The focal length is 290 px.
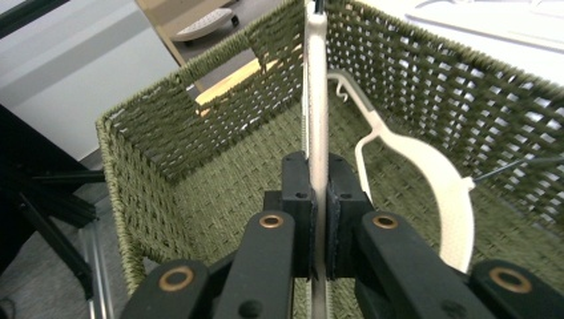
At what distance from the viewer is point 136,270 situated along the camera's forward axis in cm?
16.6

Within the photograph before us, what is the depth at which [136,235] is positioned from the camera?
0.625 ft

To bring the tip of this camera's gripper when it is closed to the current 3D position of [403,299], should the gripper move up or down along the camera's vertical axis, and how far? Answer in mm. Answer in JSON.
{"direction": "down", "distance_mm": 18}

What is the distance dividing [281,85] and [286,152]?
85mm

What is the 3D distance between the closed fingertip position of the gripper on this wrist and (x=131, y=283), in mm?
120

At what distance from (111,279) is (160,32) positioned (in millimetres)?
1011

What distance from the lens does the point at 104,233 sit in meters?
1.131

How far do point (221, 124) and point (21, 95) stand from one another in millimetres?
1231

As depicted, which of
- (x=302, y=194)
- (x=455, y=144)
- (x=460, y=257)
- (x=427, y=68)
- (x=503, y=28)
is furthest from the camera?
(x=503, y=28)

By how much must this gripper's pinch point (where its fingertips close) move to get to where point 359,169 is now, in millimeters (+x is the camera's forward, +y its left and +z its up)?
(142, -59, -1)

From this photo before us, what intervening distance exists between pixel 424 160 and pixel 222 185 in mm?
214

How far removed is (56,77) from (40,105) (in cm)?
13.9

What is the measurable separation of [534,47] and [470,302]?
0.394 meters

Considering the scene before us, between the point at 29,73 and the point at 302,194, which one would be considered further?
the point at 29,73

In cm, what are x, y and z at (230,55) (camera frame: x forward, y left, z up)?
(29.3, 5.3, 10.6)

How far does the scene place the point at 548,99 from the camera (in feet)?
0.521

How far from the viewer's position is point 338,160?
0.105m

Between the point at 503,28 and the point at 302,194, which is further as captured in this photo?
the point at 503,28

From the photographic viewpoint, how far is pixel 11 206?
979 mm

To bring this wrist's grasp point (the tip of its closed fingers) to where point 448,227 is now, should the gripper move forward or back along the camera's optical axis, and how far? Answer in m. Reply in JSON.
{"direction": "forward", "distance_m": 0.060}

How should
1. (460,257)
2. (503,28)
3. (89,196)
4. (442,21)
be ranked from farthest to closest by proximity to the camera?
1. (89,196)
2. (442,21)
3. (503,28)
4. (460,257)

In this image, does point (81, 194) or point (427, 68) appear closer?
point (427, 68)

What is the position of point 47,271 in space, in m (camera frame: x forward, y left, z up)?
(1.093, 0.898, -0.429)

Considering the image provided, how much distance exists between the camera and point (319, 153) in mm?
87

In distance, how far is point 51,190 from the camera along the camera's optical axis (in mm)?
1050

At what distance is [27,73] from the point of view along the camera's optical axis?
3.546 ft

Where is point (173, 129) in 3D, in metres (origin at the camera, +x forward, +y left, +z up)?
(0.312, 0.118, 0.033)
